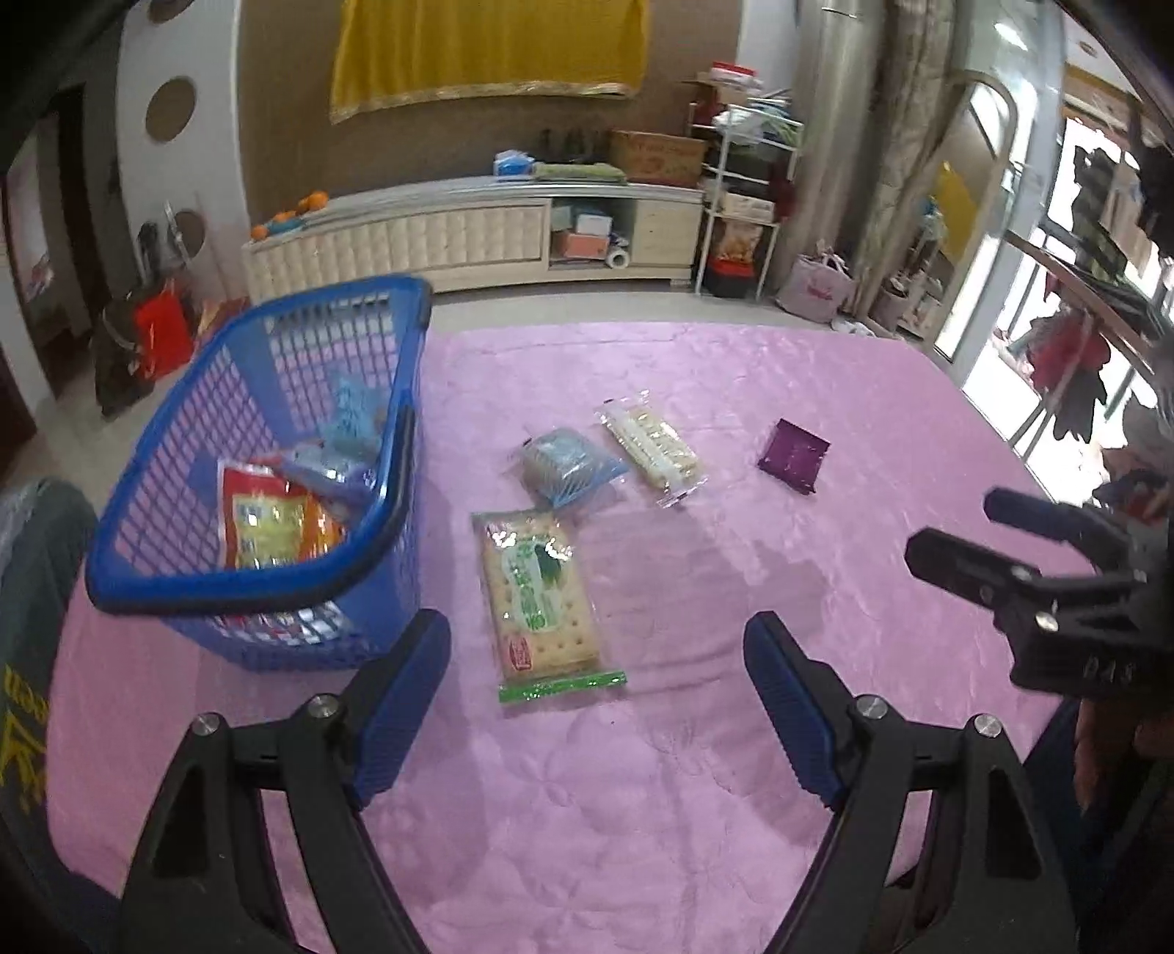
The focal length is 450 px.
Is the light blue packet at (565, 466) narrower than 0.04 m or not?
no
quick one: does the light blue packet at (565, 466) move right or left to get to the blue basket at (219, 388)?
left
Answer down or up: on screen, which way is the blue basket at (219, 388) from the green cracker packet at (539, 595)?
up
Where the green cracker packet at (539, 595) is the reference, is the blue basket at (219, 388) right or left of it in the photo?
left
